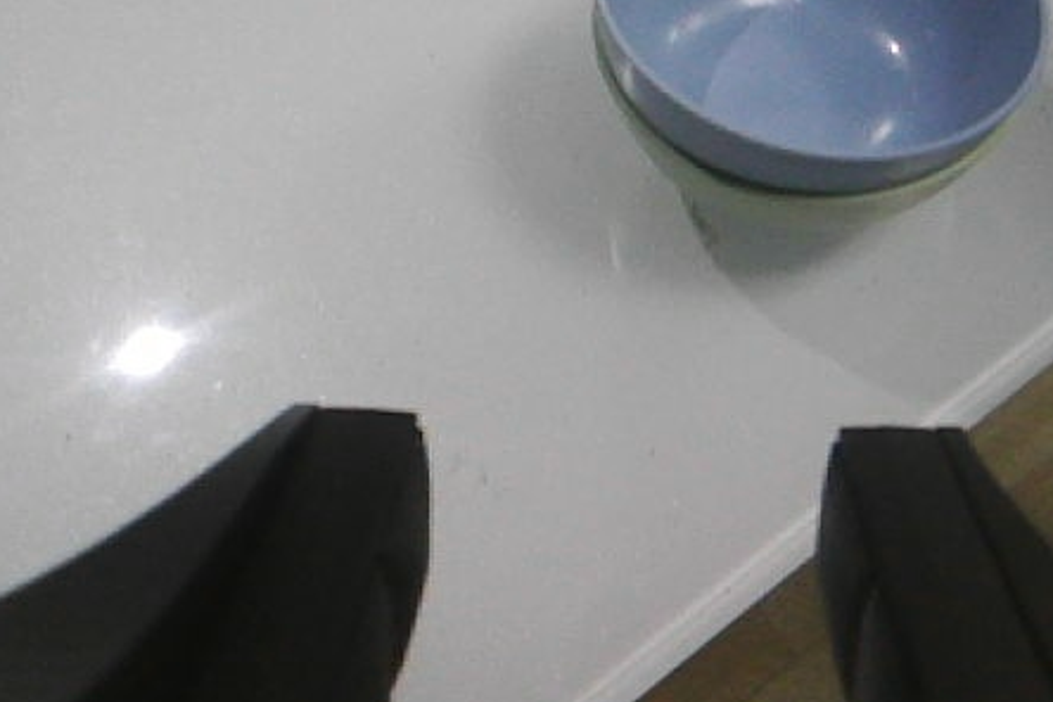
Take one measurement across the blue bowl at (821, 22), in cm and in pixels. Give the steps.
True size ≈ 12.9 cm
Opposite edges: (596, 15), (1042, 15)
Size in pixels = 1042 − 596 = 446 px
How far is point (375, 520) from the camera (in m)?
0.098
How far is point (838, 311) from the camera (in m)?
0.363
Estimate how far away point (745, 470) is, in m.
0.339
